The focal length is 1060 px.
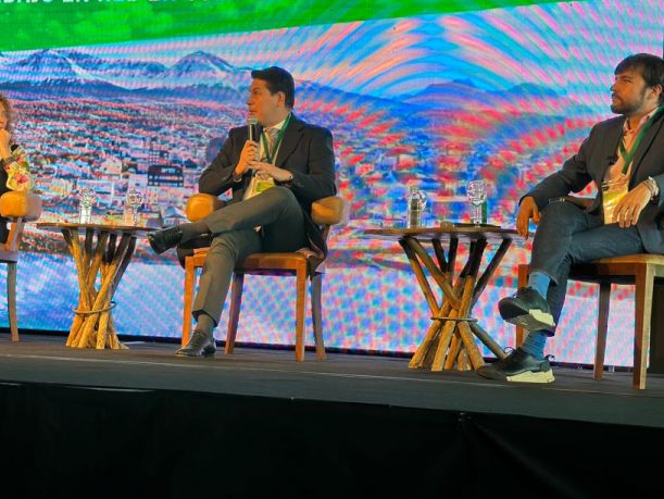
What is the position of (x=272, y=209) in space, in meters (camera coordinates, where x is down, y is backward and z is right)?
(-0.16, -4.24, -0.24)

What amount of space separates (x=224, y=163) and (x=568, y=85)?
182cm

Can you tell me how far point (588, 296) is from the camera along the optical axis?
532 centimetres

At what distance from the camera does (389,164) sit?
5.47 meters

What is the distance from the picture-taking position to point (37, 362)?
121 inches

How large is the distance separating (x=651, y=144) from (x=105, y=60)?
327 cm

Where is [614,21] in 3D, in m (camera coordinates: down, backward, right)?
(-1.12, -5.26, 1.39)

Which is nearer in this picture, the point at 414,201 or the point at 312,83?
the point at 414,201

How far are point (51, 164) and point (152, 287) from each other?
0.94 meters

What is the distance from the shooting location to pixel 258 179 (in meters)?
4.58

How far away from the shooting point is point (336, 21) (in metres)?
5.57

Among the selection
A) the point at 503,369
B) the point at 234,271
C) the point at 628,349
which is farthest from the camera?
the point at 628,349

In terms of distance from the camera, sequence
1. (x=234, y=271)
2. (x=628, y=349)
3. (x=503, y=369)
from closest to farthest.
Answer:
1. (x=503, y=369)
2. (x=234, y=271)
3. (x=628, y=349)

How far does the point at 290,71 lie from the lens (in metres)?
5.65

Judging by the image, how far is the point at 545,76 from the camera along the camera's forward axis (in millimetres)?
5334

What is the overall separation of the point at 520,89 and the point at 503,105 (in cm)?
11

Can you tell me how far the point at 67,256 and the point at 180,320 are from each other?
79cm

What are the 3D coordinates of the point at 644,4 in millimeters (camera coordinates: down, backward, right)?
(-1197, -5236, 1532)

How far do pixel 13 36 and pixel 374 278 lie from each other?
8.26ft

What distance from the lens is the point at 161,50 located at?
19.2 feet

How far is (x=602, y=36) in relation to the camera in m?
5.27

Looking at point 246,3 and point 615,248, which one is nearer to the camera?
point 615,248

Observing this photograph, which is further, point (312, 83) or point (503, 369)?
point (312, 83)
